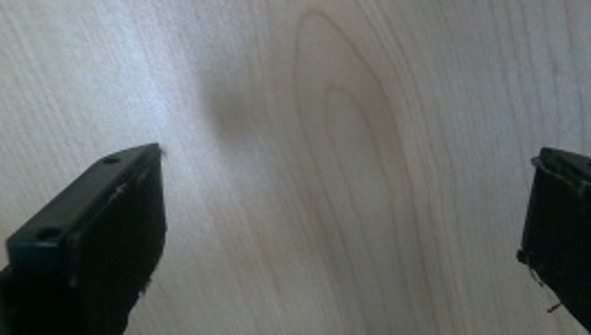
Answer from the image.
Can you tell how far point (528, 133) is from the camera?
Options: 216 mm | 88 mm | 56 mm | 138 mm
138 mm

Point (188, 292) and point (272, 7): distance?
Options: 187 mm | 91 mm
91 mm

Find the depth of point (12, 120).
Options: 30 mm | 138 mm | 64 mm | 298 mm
138 mm

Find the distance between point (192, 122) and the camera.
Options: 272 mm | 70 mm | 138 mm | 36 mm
138 mm

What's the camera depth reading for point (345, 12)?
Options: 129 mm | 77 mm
129 mm

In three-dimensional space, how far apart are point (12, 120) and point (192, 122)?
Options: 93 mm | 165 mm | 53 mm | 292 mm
53 mm

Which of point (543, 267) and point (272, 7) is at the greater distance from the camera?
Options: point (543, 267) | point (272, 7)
point (272, 7)

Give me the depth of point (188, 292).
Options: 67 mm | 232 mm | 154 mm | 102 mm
154 mm

